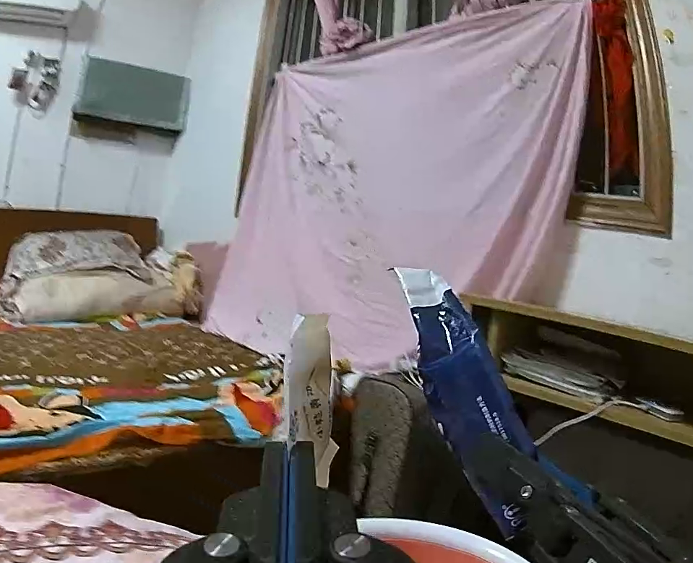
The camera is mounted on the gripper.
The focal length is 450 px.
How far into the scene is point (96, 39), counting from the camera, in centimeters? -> 211 centimeters
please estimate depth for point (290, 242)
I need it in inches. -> 65 inches
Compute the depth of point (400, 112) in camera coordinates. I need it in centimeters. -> 137 centimeters
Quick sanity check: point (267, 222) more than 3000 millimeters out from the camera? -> nope
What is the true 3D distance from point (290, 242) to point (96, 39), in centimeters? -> 191 centimeters
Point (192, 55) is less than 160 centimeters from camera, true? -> nope
